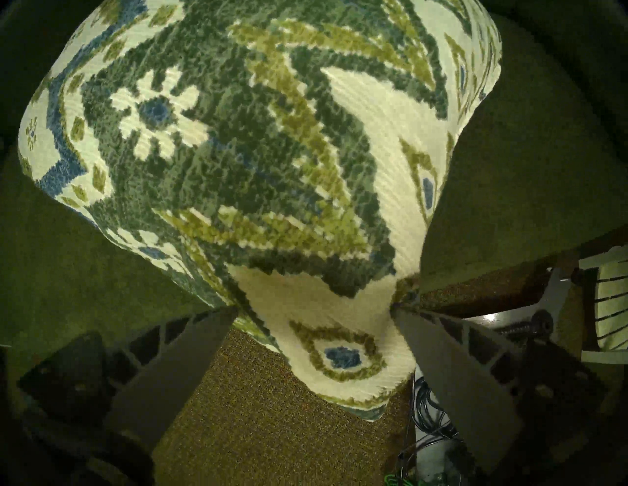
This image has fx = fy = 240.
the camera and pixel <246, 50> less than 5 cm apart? No
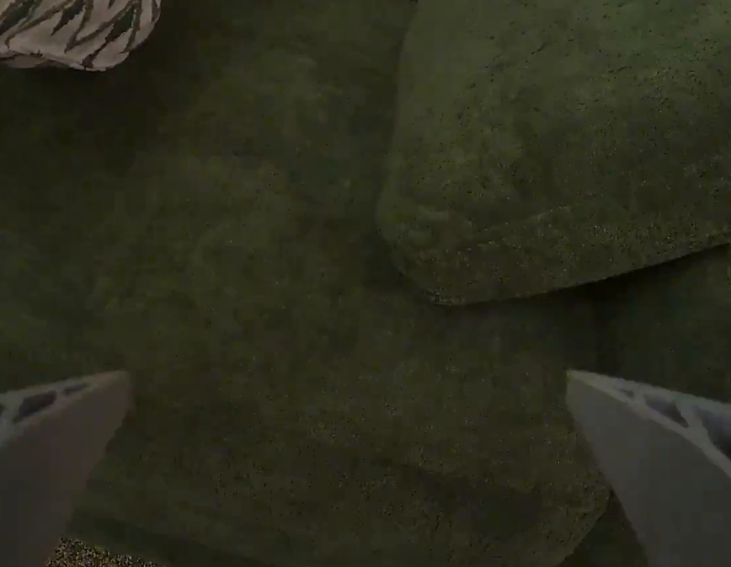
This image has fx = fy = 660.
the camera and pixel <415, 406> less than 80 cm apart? Yes
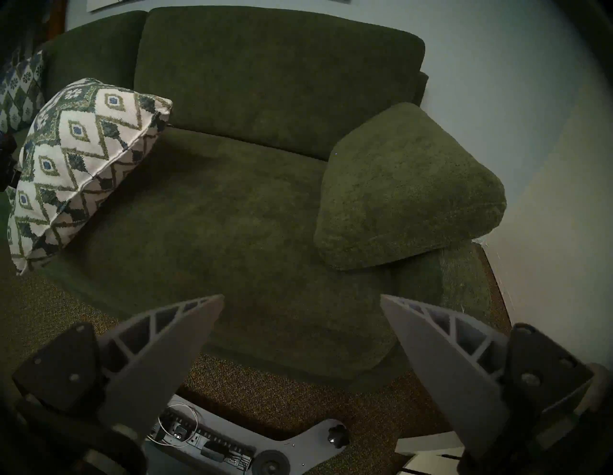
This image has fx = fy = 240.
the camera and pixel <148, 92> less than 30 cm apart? No
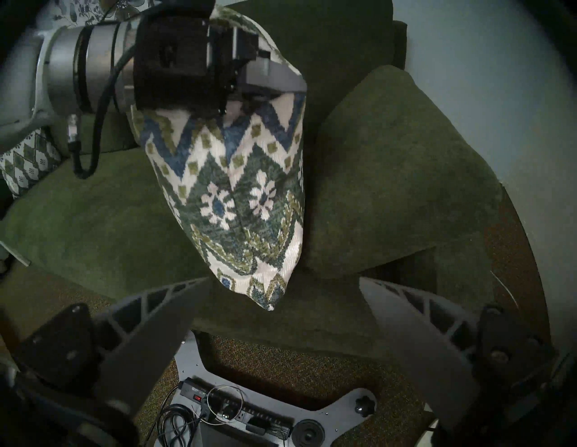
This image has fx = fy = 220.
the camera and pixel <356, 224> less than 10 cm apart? No
